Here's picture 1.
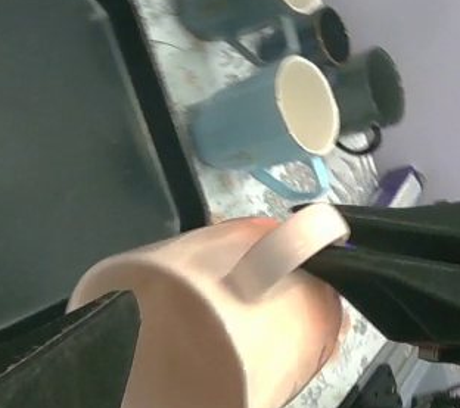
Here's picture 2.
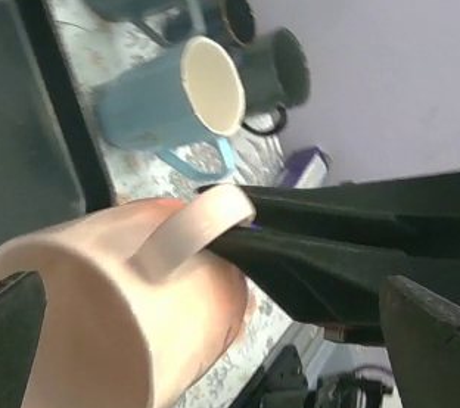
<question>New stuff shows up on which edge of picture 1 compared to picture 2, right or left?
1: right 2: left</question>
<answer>2: left</answer>
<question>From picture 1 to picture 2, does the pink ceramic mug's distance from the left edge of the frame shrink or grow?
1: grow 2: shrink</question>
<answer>2: shrink</answer>
